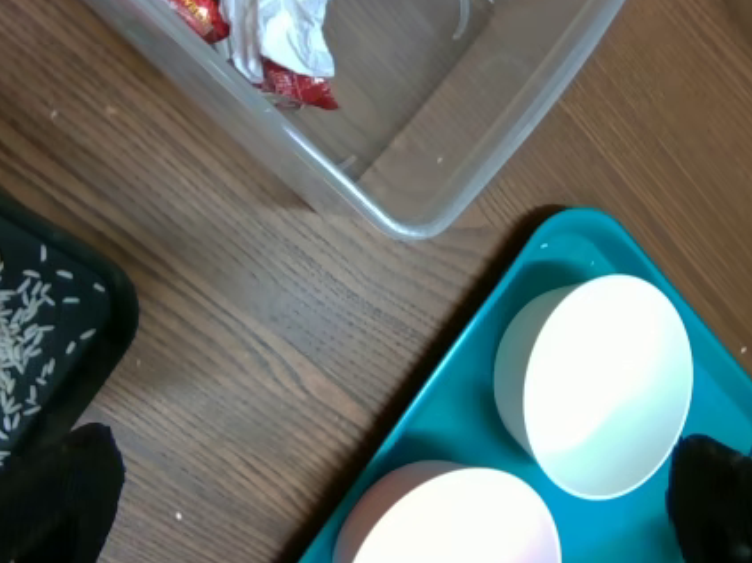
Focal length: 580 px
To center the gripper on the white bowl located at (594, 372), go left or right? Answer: right
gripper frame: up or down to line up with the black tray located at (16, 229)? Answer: down
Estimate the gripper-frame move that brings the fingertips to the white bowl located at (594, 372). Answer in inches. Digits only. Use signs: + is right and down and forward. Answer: [4.6, 5.6, 8.1]
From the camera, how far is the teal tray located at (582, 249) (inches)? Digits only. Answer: 13.8
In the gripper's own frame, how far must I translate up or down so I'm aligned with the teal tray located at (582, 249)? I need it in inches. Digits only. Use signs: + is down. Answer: 3.2
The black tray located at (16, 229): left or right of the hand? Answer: left
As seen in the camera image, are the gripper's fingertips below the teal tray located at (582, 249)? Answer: yes
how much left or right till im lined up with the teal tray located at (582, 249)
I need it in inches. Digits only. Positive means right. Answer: 4.4
